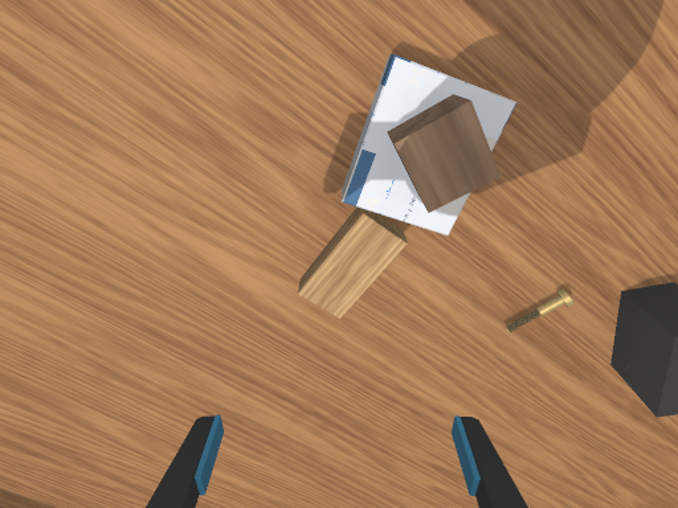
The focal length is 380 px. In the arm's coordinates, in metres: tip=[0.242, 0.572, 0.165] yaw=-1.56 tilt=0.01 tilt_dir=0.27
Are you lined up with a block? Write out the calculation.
Block: pixel (351, 261)
Where the gripper would land: (339, 252)
Gap right in the image ≈ 0.007 m
Gap up in the image ≈ -0.005 m
Image right, in the arm's axes = (cos(yaw), sin(yaw)) = (cos(-1.56), sin(-1.56)) = (0.011, -1.000)
Image up, in the arm's axes = (-sin(yaw), cos(yaw)) = (1.000, 0.011)
Move = gap right × image right + gap up × image up = 0.007 × (0.011, -1.000) + (-0.005) × (1.000, 0.011) = (-0.005, -0.007) m
Target = tip + move = (0.242, 0.572) + (-0.005, -0.007) = (0.237, 0.565) m
Distance to move = √((-0.005)² + (-0.007)²) = 0.009 m
Lined up (within 0.02 m)? 0.009 < 0.02, so yes
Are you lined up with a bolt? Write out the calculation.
Bolt: pixel (543, 310)
Where the gripper would land: (339, 252)
Gap right in the image ≈ 0.132 m
Gap up in the image ≈ -0.045 m
Image right, in the arm's axes = (cos(yaw), sin(yaw)) = (cos(-1.56), sin(-1.56)) = (0.011, -1.000)
Image up, in the arm's axes = (-sin(yaw), cos(yaw)) = (1.000, 0.011)
Move = gap right × image right + gap up × image up = 0.132 × (0.011, -1.000) + (-0.045) × (1.000, 0.011) = (-0.044, -0.132) m
Target = tip + move = (0.242, 0.572) + (-0.044, -0.132) = (0.198, 0.440) m
Distance to move = √((-0.044)² + (-0.132)²) = 0.139 m
Lined up (within 0.02 m)? 0.139 ≥ 0.02, so no
